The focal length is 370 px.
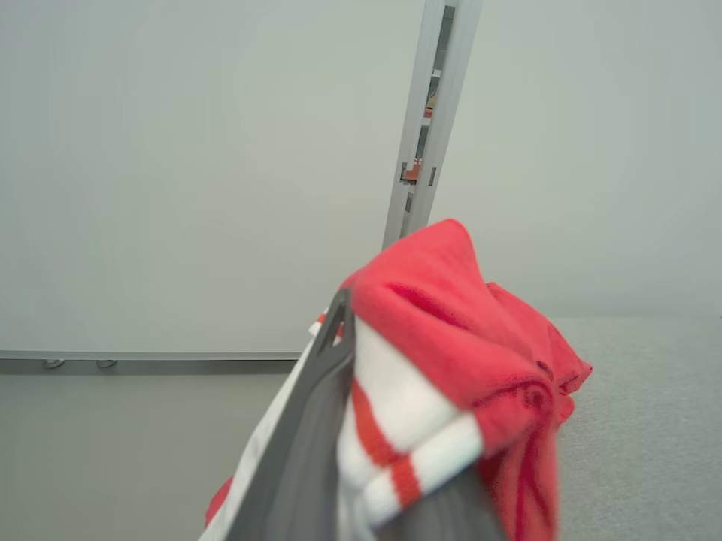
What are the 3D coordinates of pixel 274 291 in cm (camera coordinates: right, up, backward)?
(-16.7, -4.0, -71.1)

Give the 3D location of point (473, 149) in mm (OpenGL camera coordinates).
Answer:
(198, 213, -651)

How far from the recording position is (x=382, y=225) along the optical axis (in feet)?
2.26

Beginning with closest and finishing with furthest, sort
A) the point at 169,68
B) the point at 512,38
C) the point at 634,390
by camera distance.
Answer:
1. the point at 634,390
2. the point at 169,68
3. the point at 512,38

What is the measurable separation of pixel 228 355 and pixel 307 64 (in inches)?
22.29

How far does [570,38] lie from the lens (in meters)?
0.59

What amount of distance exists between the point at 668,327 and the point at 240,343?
2.371 ft

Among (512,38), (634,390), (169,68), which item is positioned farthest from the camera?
(512,38)

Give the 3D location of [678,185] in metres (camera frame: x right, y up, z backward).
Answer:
(0.652, 0.175, -0.751)

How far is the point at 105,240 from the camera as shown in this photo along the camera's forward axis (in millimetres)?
607

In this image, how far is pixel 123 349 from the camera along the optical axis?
71.3 centimetres

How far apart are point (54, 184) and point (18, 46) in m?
0.19

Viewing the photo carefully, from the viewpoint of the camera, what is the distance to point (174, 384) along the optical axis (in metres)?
0.76

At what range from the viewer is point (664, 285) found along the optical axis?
2.891ft

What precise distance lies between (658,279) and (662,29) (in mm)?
541

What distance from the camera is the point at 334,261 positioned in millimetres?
704

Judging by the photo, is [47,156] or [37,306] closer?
[47,156]

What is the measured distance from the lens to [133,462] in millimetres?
598

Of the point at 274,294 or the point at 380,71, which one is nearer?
the point at 380,71

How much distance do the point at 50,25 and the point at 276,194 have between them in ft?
1.22

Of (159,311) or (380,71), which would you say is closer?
(380,71)

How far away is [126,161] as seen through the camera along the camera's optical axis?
555 millimetres

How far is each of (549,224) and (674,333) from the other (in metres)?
0.31
